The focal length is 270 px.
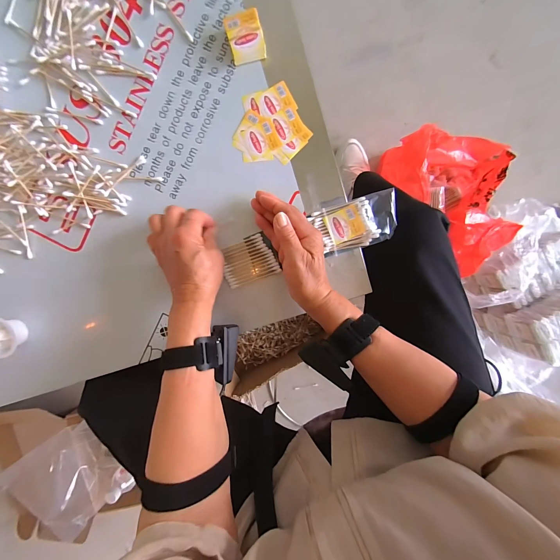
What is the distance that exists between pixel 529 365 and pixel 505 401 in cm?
69.8

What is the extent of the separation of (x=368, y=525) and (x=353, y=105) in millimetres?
913

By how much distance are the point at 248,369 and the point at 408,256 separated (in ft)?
2.054

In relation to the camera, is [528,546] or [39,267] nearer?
[528,546]

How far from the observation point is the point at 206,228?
0.355 metres

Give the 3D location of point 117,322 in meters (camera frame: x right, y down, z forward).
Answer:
(-0.232, 0.060, 0.392)

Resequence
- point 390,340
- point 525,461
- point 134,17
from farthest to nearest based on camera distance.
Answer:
1. point 134,17
2. point 390,340
3. point 525,461

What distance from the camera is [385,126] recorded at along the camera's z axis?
2.619 feet

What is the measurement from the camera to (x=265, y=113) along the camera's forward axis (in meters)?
0.354

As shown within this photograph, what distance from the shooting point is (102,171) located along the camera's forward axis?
356 mm

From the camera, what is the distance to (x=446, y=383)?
26.3 cm

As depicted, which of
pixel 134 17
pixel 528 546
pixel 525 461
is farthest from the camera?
pixel 134 17

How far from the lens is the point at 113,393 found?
416 mm

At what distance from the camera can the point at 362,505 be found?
209mm

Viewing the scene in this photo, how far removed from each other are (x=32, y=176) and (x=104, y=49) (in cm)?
18.6

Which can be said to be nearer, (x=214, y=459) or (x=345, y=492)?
(x=345, y=492)

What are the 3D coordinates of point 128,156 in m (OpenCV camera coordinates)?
(-0.200, -0.163, 0.362)

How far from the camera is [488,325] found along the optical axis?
2.492 feet

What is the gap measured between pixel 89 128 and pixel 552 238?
0.971 m

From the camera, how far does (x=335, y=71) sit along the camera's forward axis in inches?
30.38

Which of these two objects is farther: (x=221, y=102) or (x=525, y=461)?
(x=221, y=102)

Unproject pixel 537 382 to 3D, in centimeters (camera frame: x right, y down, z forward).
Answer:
(68.4, 27.2, 72.8)

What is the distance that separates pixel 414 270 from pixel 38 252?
1.660 ft
